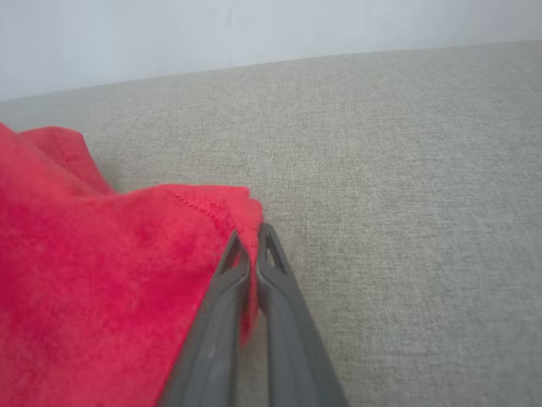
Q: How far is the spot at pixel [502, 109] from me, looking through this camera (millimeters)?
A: 172 millimeters
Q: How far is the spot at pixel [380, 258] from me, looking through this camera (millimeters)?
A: 117 millimeters
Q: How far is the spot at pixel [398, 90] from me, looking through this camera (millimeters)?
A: 199 millimeters
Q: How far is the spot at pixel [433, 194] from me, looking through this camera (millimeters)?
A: 135 millimeters
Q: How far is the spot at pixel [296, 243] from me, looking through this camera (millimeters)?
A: 127 millimeters
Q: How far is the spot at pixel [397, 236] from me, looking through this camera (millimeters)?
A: 123 millimeters
